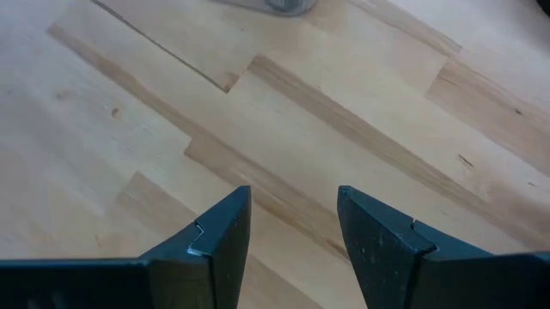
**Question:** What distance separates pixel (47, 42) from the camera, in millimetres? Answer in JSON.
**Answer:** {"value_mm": 228}

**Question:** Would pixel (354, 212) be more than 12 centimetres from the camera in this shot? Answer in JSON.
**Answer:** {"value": false}

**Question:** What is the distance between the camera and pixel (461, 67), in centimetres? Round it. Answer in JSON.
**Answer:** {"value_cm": 23}

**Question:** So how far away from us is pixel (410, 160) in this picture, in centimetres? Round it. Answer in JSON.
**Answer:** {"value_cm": 21}

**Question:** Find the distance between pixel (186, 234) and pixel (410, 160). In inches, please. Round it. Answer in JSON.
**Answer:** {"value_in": 8}

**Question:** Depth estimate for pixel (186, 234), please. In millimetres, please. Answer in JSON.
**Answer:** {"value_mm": 68}

